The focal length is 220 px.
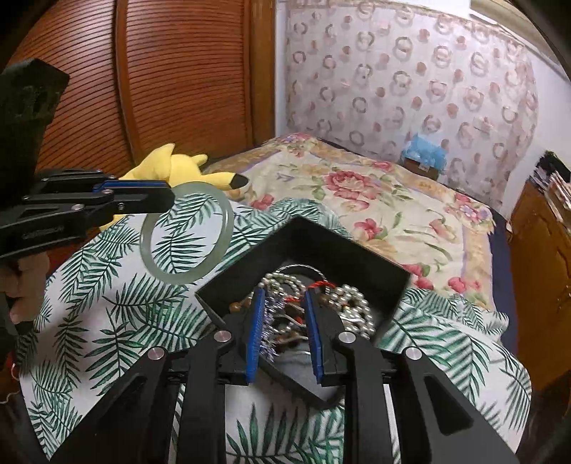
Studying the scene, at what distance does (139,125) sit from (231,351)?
964 mm

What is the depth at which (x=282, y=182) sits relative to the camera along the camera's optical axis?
94.4cm

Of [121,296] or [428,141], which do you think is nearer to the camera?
[121,296]

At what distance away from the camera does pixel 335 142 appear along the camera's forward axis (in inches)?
74.35

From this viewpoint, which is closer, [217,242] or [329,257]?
[217,242]

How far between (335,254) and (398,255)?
0.513 m

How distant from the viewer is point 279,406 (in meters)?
0.139

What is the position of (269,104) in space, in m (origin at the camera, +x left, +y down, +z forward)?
(0.146, -1.351, 1.883)

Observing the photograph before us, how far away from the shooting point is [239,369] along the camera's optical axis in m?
0.066

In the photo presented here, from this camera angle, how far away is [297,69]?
1602mm

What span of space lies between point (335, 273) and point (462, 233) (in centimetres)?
86.8

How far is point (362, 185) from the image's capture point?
0.953 meters

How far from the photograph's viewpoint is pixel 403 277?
16.6 centimetres

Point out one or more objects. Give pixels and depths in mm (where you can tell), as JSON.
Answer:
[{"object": "slatted wooden wardrobe", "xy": [186, 71], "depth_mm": 690}, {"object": "box", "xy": [314, 243], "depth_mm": 218}, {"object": "bangle", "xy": [186, 277]}, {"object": "leaf-print cover", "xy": [107, 314], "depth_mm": 187}]

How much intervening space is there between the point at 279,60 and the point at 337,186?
168.9 cm

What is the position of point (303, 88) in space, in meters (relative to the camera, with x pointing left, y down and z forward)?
(-0.182, -1.441, 1.712)

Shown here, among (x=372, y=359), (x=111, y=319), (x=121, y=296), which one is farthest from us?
(x=121, y=296)

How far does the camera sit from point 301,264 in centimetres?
23.9
